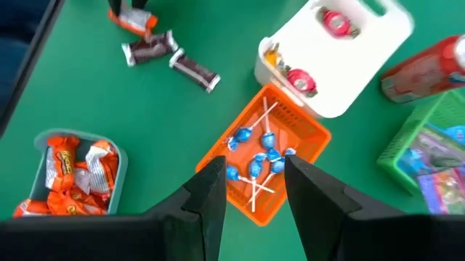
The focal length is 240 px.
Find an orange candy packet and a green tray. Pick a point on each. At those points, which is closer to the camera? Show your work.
Orange candy packet: at (63, 144), depth ≈ 28.8 cm
Green tray: at (441, 112), depth ≈ 37.2 cm
Depths: 28.8 < 37.2
Closer: orange candy packet
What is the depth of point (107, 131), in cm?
33.9
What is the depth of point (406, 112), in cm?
39.5
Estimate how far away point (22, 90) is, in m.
0.333
